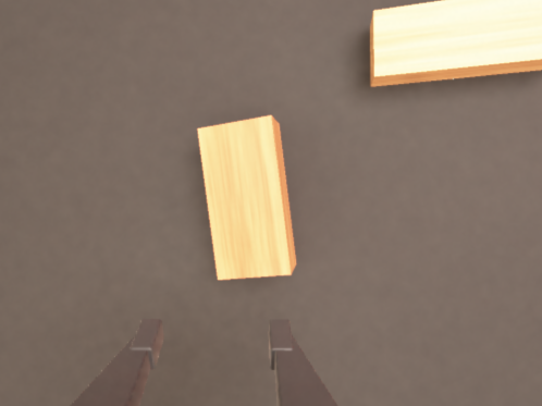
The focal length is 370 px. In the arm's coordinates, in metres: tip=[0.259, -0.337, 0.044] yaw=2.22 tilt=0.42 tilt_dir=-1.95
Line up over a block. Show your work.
Block: at (247, 198)
Spot straight below the gripper: (264, 269)
Offset right in the picture: about -0.004 m
Offset up in the picture: about 0.051 m
Picture right, in the arm's axes = (cos(yaw), sin(yaw)) = (cos(2.22), sin(2.22)) = (-0.605, 0.797)
Picture up, in the arm's axes = (-sin(yaw), cos(yaw)) = (-0.797, -0.605)
Move = offset right * picture right + offset up * picture up = -0.004 * (-0.605, 0.797) + 0.051 * (-0.797, -0.605) = (-0.038, -0.034) m
Goal = tip + move = (0.259, -0.337) + (-0.038, -0.034) = (0.221, -0.371) m
Distance to move = sqrt((-0.038)^2 + (-0.034)^2) = 0.051 m
Lined up before moving (within 0.02 m)? 0.051 >= 0.02, so no
